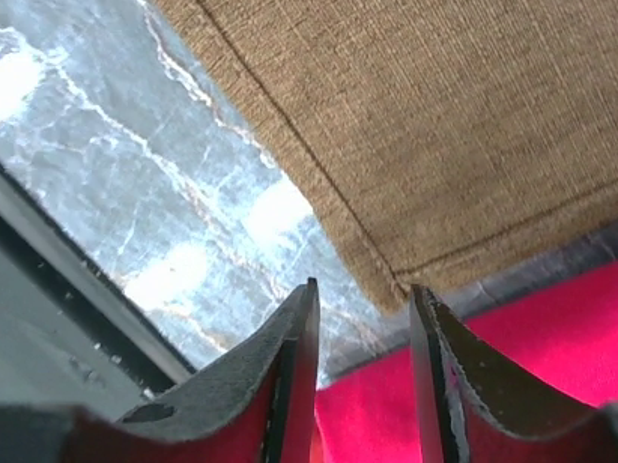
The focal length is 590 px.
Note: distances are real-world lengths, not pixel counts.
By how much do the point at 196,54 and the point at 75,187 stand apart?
5.8 cm

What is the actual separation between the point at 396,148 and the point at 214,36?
0.172ft

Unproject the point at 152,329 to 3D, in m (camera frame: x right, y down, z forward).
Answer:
(-0.051, 0.032, 0.201)

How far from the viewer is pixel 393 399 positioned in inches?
6.58

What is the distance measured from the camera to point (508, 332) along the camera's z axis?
0.152 meters

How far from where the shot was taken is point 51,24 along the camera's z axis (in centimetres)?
15.4

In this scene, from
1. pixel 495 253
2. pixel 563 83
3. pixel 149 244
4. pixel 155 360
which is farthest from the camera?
pixel 155 360

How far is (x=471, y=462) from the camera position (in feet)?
0.215

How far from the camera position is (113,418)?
0.223 meters

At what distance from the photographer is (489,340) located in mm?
155

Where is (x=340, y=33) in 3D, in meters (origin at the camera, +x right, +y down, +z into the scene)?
(0.008, -0.047, 0.139)

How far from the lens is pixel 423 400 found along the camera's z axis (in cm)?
12.3

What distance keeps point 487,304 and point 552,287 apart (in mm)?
20

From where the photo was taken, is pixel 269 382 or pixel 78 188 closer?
pixel 269 382

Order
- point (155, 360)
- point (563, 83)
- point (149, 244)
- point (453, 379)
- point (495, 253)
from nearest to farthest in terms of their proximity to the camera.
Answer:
1. point (453, 379)
2. point (563, 83)
3. point (495, 253)
4. point (149, 244)
5. point (155, 360)

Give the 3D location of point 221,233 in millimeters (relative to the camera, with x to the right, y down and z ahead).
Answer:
(-25, 1, 175)

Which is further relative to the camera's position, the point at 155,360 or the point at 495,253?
the point at 155,360

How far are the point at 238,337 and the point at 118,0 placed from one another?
0.342ft

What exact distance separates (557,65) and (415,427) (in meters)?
0.102

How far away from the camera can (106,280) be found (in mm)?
193

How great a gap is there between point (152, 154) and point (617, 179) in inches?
4.86

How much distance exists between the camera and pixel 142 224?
0.179m
